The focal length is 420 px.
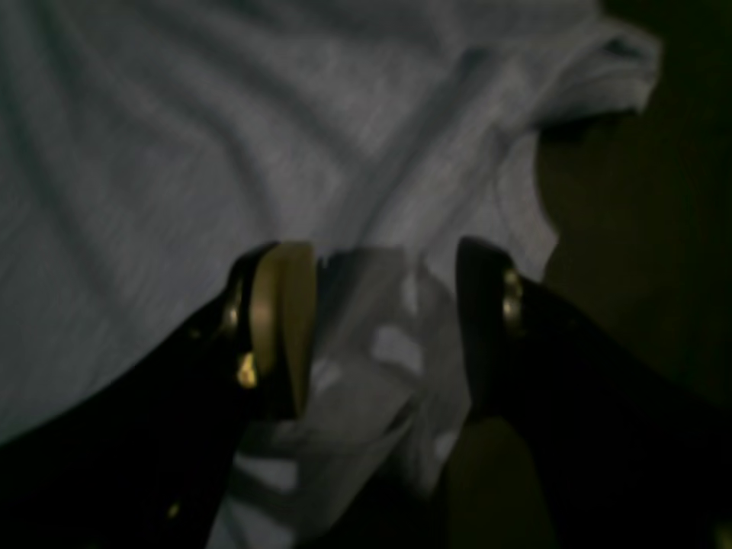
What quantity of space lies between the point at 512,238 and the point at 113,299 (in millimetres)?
218

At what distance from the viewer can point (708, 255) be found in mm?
283

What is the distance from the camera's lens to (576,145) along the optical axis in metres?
0.274

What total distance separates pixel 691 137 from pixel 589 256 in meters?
0.137

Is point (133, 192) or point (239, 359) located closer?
point (239, 359)

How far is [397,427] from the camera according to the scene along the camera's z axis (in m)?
0.207

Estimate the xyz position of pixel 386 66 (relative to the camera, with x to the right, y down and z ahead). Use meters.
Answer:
(0.012, -0.126, 0.253)

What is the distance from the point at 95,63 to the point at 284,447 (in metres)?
0.218

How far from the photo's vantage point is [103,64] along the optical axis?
22.1 centimetres

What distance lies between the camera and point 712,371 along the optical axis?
26.7 centimetres

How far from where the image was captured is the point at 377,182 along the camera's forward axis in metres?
0.239

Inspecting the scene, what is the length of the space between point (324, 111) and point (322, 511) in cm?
21.1

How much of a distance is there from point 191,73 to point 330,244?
12.0 cm

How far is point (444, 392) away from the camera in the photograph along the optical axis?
0.217m

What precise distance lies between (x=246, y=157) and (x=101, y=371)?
128 mm

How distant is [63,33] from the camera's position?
22.0 centimetres

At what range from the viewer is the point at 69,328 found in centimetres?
19.9

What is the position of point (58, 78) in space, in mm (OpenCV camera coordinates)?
(-156, -100, 216)

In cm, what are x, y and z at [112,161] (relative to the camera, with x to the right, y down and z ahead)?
(-12.8, -5.7, 21.5)

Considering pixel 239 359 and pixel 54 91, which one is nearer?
pixel 239 359
